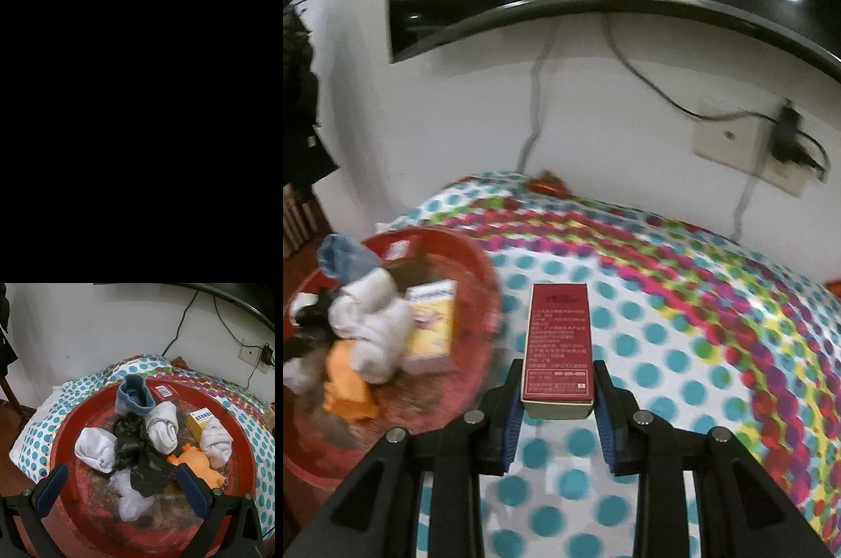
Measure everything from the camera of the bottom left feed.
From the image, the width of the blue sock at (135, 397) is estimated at 4.7 cm.
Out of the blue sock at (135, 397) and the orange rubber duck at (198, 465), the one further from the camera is the blue sock.
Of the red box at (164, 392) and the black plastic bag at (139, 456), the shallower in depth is the black plastic bag.
